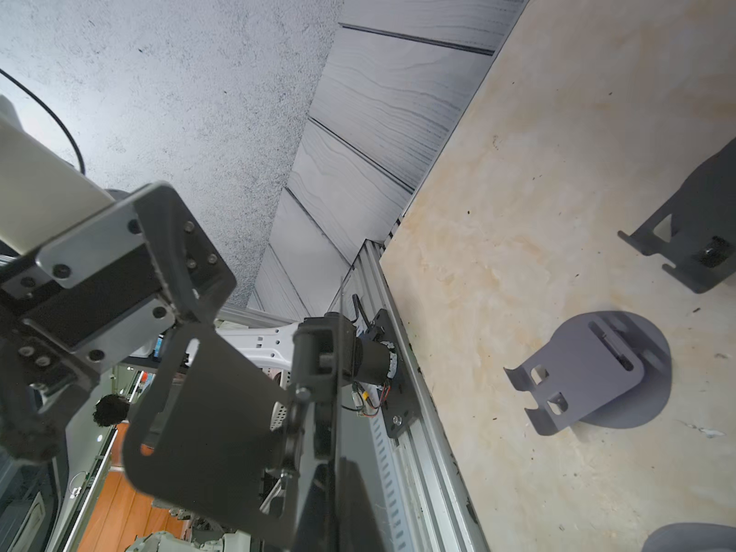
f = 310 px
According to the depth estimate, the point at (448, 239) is 452 mm from the camera.
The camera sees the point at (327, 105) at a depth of 536 mm.
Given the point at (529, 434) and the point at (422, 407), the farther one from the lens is the point at (422, 407).
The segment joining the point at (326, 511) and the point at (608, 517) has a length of 252 mm.
